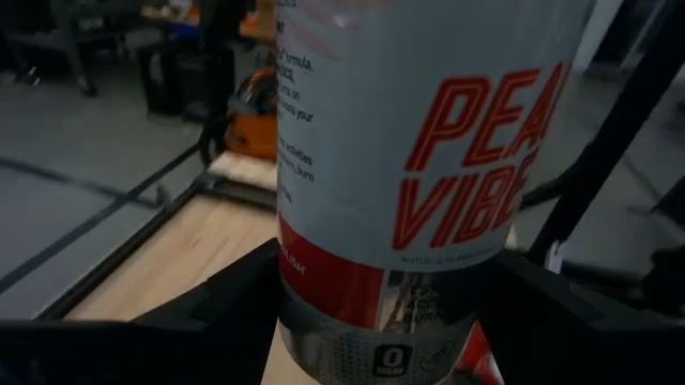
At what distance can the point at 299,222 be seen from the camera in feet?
0.245

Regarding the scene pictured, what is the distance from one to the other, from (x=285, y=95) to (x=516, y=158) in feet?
0.149

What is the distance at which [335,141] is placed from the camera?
6.2cm

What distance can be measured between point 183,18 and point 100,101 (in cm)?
105.5

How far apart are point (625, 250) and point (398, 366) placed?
2.783 m

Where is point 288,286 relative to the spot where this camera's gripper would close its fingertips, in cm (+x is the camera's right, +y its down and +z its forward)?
(-2.4, 0.4, -2.3)

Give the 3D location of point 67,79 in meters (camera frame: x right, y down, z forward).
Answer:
(-2.540, -1.064, 3.142)

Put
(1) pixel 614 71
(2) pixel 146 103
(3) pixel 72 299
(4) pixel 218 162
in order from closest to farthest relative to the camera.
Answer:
(3) pixel 72 299 < (4) pixel 218 162 < (2) pixel 146 103 < (1) pixel 614 71

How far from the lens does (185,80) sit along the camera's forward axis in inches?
105.51

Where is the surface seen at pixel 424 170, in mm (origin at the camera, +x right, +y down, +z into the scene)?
(14, -4, 60)

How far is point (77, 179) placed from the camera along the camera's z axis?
2048 mm

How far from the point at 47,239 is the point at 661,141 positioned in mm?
5589

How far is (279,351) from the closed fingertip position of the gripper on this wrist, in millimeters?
456

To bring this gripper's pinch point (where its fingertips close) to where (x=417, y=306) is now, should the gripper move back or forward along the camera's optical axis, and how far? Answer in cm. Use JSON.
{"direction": "back", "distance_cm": 3.5}

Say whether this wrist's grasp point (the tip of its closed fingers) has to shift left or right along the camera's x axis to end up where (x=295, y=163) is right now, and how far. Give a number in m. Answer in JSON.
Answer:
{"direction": "left", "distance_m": 0.020}

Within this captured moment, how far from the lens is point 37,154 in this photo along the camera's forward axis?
7.178 ft

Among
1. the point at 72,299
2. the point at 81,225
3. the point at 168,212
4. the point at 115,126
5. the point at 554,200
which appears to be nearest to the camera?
the point at 72,299

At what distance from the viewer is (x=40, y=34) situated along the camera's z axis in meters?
2.844

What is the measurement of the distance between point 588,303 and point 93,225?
2.162 metres

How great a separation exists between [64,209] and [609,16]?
6.375 meters

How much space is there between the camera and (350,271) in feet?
0.234

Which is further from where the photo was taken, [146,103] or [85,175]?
[146,103]

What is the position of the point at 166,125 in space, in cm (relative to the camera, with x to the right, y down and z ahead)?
(-141.1, -55.3, 272.5)

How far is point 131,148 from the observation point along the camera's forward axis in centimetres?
239.7

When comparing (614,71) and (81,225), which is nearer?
(81,225)

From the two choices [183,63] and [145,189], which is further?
[183,63]

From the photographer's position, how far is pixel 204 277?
592 mm
